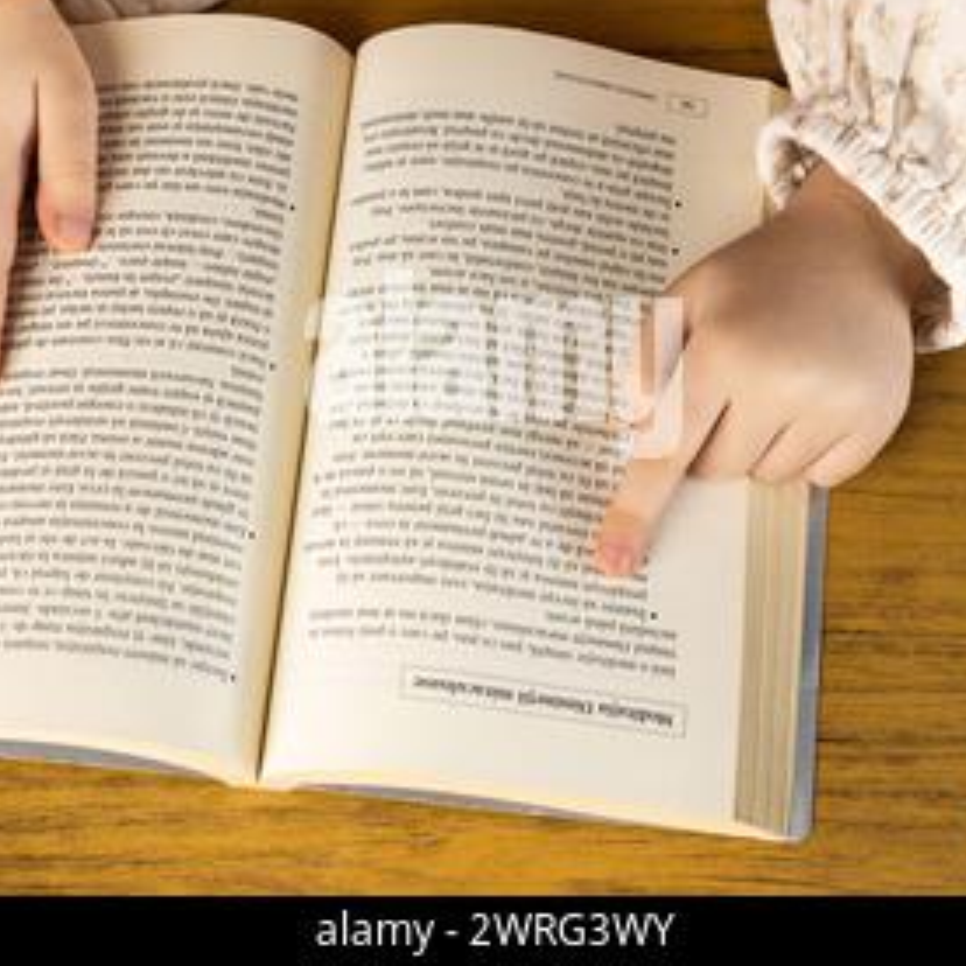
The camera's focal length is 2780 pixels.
the point at (827, 292) range from camera:
73 cm
the open book at (323, 460) depth estimate:
73 cm
the left page of book at (89, 446) depth (from camera):
73 cm
range to the book page at (509, 439):
73 cm
3D dist the open book at (323, 460) to the left page of book at (89, 446):
6 cm
range to the point at (817, 89):
75 cm
distance from the book page at (509, 439) to the point at (827, 292):
9 cm
